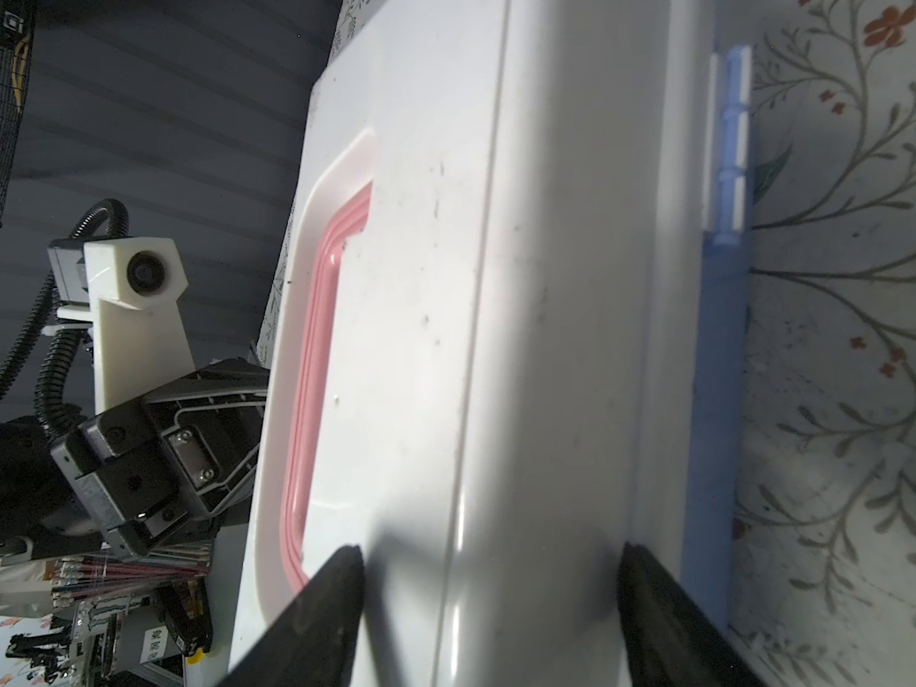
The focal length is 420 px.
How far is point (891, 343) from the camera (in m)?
0.13
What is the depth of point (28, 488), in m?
0.21
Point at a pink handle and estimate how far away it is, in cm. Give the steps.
Pixel: (326, 267)
Edges: (286, 572), (347, 202)
Size in pixels = √((347 - 286)² + (572 - 202)²) = 375 px
Physical size ≈ 12.5 cm
Distance = focal length · physical size / size in pixels = 420 · 12.5 / 375 = 14.0 cm
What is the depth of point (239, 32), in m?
0.55
